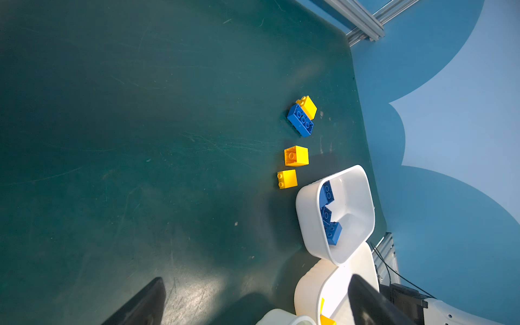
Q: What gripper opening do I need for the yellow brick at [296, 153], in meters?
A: Approximately 0.052 m
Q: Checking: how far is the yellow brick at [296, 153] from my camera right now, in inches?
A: Approximately 14.1 in
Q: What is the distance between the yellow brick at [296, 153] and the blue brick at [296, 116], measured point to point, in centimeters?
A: Approximately 7.7 cm
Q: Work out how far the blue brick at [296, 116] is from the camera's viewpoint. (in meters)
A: Approximately 0.377 m
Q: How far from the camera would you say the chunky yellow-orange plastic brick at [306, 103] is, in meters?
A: Approximately 0.388 m
